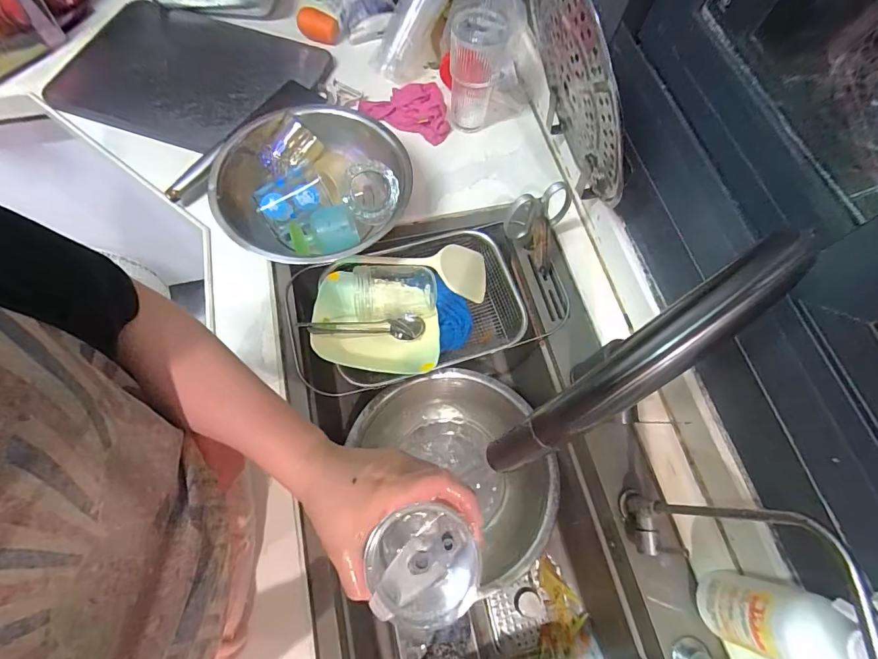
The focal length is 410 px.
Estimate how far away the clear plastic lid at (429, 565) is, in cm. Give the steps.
Edges: (423, 502), (423, 629)
Real size ≈ 9.6 cm
Size in pixels = 629 − 502 = 127 px
Depth = focal length × real size ÷ size in pixels = 410 × 9.6 ÷ 127 = 31.0 cm
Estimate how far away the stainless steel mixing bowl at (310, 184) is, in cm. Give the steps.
Edges: (208, 184), (412, 184)
Real size ≈ 31.2 cm
Size in pixels = 412 − 208 = 204 px
Depth = focal length × real size ÷ size in pixels = 410 × 31.2 ÷ 204 = 62.7 cm
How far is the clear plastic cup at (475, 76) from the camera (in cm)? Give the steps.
Edges: (480, 7), (473, 131)
Real size ≈ 21.1 cm
Size in pixels = √((480 − 473)² + (131 − 7)²) = 124 px
Depth = focal length × real size ÷ size in pixels = 410 × 21.1 ÷ 124 = 69.8 cm
